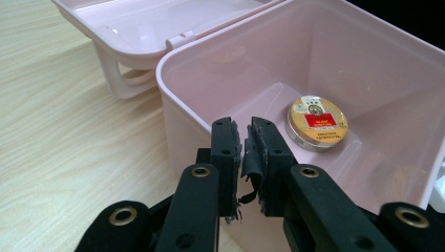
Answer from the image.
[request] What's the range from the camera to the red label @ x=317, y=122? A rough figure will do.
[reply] About 27 centimeters
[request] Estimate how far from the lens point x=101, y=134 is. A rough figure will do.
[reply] About 24 centimeters
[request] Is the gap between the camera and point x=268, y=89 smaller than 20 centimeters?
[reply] No
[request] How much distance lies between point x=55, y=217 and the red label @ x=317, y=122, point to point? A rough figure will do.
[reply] About 28 centimeters
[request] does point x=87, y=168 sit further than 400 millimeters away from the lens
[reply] No
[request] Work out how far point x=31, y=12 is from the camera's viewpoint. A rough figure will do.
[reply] About 34 centimeters
